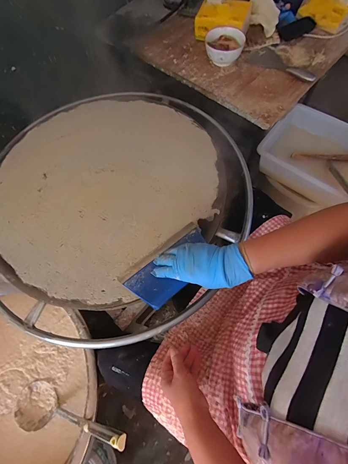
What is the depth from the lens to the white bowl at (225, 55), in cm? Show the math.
Edges: (204, 43), (245, 43)
Real span parallel to the image plane ≈ 12.6 cm
Span in pixels = 245 − 204 = 41 px
Focal length ≈ 250 px
Distance from the camera = focal length × real span / span in pixels = 250 × 12.6 / 41 = 76.8 cm
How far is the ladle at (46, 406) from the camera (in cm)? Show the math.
Edges: (14, 410), (126, 434)
Real span parallel to the image plane ≈ 26.1 cm
Span in pixels = √((126 − 14)² + (434 − 410)²) = 115 px
Distance from the camera = focal length × real span / span in pixels = 250 × 26.1 / 115 = 56.7 cm
